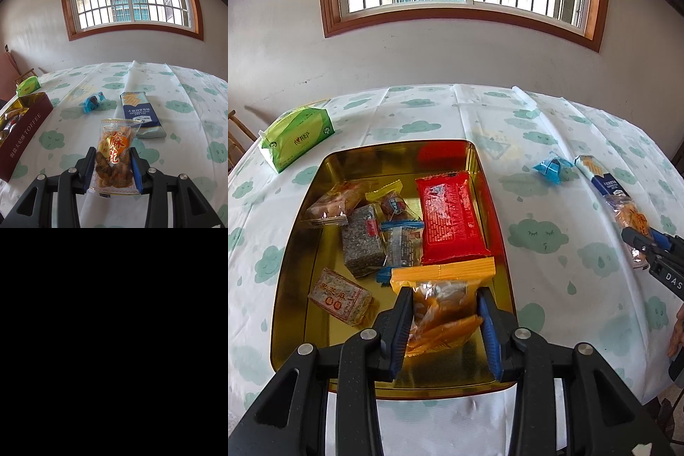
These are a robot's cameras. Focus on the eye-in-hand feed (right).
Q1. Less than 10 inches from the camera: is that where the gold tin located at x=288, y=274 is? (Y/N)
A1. Y

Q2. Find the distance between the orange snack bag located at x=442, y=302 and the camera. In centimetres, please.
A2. approximately 10.3 centimetres

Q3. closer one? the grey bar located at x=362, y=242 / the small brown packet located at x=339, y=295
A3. the small brown packet

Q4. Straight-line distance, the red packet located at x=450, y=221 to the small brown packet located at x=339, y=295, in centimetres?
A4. approximately 12.0 centimetres

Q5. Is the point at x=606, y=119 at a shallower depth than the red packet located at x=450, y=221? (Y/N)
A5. N

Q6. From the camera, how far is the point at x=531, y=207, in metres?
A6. approximately 0.245 metres

